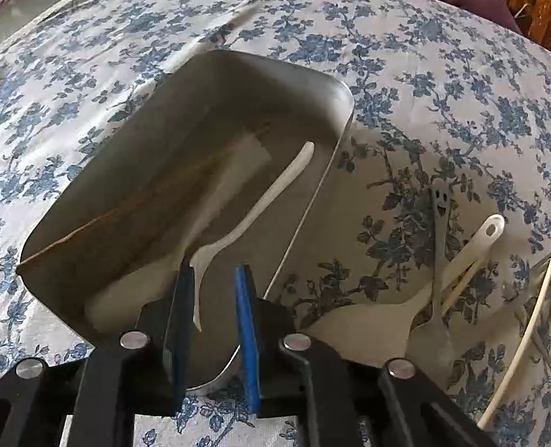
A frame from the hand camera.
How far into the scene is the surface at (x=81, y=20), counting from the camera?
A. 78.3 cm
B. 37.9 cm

B

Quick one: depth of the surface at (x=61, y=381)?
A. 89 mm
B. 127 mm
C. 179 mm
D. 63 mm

D

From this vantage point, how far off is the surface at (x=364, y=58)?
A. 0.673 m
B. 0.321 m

B

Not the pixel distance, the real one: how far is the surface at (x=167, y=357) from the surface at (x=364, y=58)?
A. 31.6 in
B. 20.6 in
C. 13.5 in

C

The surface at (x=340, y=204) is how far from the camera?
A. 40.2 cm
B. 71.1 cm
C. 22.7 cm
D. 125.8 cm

C

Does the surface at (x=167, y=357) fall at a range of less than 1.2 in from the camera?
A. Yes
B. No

B

